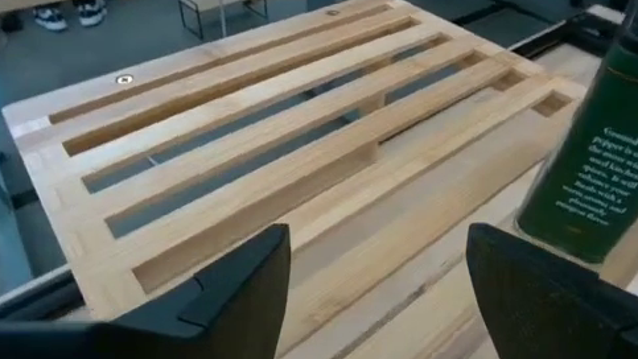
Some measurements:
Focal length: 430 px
Operator: how far is the black tin at x=622, y=128 off the gripper centerline, left or right?
[A] right by 7.1 centimeters
[B] left by 7.1 centimeters
Robot: A
Operator: How much up-down offset separates the black tin at x=622, y=128 from the TCP's approach line in the tool frame?
[A] down by 2.7 centimeters
[B] up by 2.7 centimeters
Robot: B
Operator: How far must the jaws travel forward to reach the level of the black tin at x=622, y=128?
[A] 4.0 centimeters
[B] 8.7 centimeters
[C] 1.9 centimeters
Robot: C
